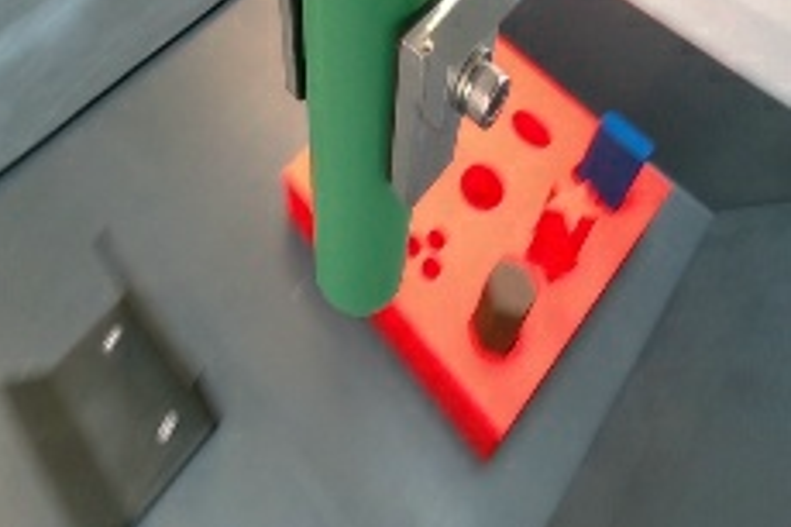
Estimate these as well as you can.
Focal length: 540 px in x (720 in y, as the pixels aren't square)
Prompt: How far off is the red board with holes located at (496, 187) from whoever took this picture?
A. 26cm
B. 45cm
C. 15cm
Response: B. 45cm

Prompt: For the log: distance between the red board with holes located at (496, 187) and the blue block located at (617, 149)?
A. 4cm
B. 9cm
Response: B. 9cm

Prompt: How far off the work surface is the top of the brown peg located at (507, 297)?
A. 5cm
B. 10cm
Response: B. 10cm

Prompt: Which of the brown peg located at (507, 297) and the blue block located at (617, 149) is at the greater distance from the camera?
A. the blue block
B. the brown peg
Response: A. the blue block

